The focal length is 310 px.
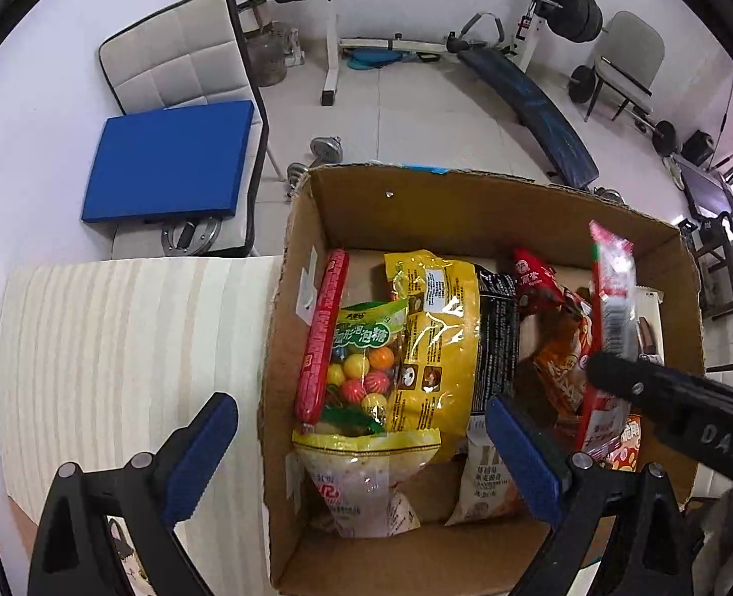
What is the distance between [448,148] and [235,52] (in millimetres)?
881

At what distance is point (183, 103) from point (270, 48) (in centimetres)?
82.2

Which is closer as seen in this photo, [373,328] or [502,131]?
[373,328]

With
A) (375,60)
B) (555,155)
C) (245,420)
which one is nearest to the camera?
(245,420)

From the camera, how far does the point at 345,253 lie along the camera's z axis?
0.760ft

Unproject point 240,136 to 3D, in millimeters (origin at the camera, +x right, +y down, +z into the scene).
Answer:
(-249, -323, 520)

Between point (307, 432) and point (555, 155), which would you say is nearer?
point (307, 432)

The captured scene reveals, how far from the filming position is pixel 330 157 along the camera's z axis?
1.01 meters

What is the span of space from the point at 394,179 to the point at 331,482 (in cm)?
16.6

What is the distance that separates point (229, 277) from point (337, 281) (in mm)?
105

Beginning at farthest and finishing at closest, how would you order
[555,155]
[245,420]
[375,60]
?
[375,60]
[555,155]
[245,420]

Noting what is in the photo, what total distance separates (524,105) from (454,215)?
4.113 ft

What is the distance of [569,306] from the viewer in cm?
20.0

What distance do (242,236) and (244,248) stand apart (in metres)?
0.02

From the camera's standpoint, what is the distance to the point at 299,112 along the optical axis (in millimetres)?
1127

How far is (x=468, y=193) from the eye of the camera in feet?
0.55

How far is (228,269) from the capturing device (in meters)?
0.25

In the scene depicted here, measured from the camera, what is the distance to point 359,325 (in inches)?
7.47

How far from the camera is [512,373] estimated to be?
0.636 ft

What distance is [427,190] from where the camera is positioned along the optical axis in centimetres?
16.8

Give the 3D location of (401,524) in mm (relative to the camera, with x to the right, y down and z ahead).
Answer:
(25, 152, 166)

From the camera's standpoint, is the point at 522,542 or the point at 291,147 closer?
the point at 522,542

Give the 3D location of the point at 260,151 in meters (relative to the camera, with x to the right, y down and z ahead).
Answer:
(-0.245, -0.344, 0.636)
